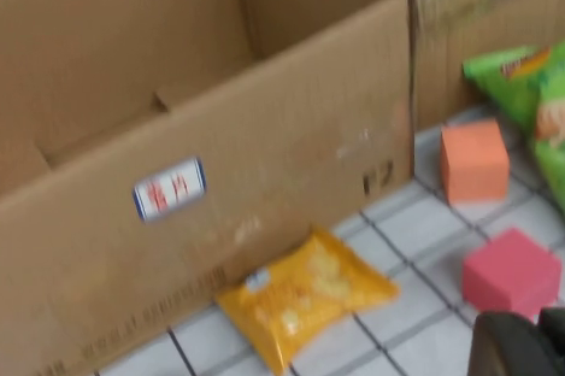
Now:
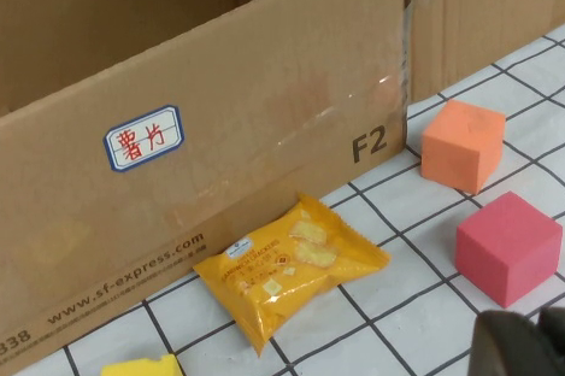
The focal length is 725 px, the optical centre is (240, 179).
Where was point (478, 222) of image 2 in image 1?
[484, 256]
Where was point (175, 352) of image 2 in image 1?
out of view
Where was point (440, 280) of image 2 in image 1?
[447, 308]
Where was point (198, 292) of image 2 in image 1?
[219, 321]
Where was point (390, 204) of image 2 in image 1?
[400, 234]
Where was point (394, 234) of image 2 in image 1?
[404, 264]
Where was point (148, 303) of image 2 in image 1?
[173, 331]
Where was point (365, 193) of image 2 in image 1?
[376, 223]
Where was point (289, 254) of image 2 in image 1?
[305, 287]
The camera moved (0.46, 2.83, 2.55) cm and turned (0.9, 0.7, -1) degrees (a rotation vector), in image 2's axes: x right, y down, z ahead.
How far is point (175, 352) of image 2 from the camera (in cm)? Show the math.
Match in image 1: out of view, so can't triangulate
Depth by eye ≈ 37.8 cm
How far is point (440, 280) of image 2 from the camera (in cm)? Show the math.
Match in image 1: (447, 308)
Lens distortion: small
Corrected for the turn = (447, 308) rotated by (-0.9, -0.7, 1) degrees = (436, 323)
Parallax in y = 323 − 280 = 43 px
Pixels from centre = 323 − 179 = 144 px
Depth = (focal length × move down − pixels from centre × move ahead) ÷ parallax = (725 × 2.83 − 144 × 2.55) ÷ 43 = (2051.75 − 367.2) ÷ 43 = 1684.55 ÷ 43 = 39.2 cm
